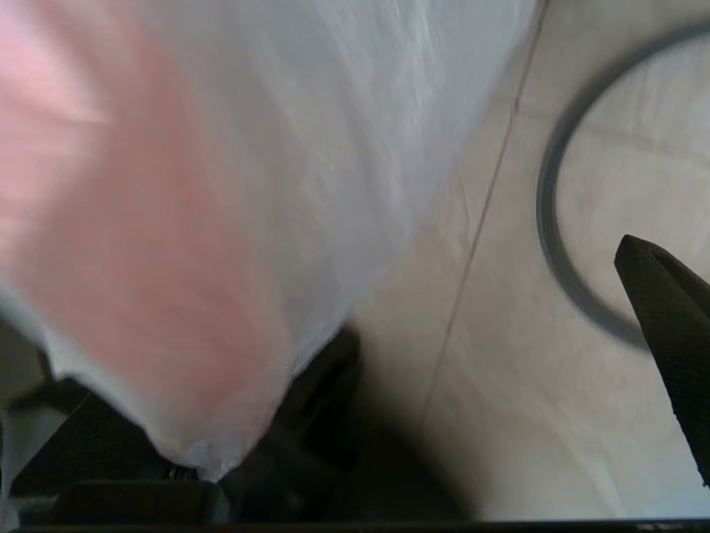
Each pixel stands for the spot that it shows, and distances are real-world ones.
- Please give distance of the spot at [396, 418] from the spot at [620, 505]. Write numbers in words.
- Twenty-five centimetres.
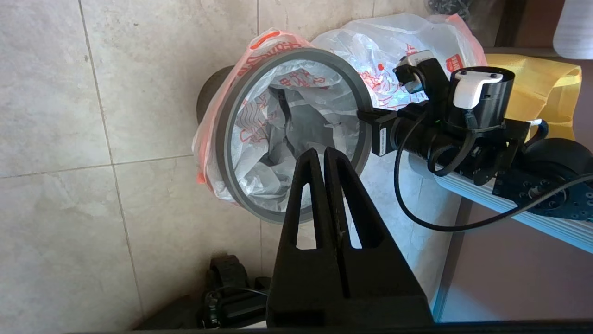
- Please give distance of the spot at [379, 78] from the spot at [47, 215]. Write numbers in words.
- Seventy-three centimetres.
